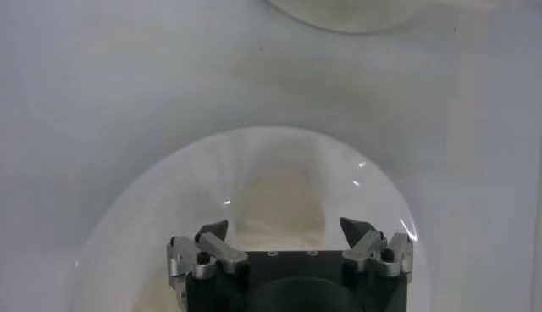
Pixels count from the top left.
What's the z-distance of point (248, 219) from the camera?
I'd say 24.5 cm.

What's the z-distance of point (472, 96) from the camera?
I'd say 32.0 cm.

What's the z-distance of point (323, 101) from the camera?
I'd say 27.1 cm.

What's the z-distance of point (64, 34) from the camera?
I'd say 21.3 cm.

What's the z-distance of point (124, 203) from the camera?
I'd say 20.2 cm.

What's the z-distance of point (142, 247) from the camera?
I'd say 21.6 cm.

